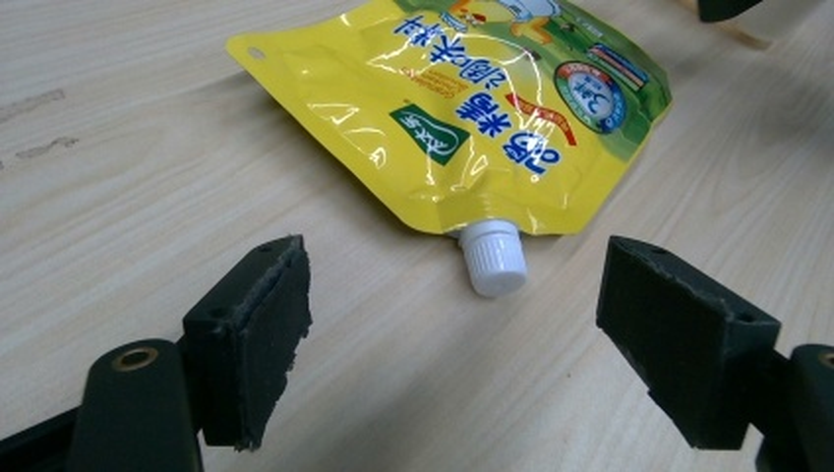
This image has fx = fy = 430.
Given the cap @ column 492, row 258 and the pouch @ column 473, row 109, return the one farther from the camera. the pouch
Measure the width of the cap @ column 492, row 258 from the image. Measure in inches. about 0.8 inches
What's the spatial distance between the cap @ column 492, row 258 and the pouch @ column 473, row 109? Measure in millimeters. about 75 millimeters
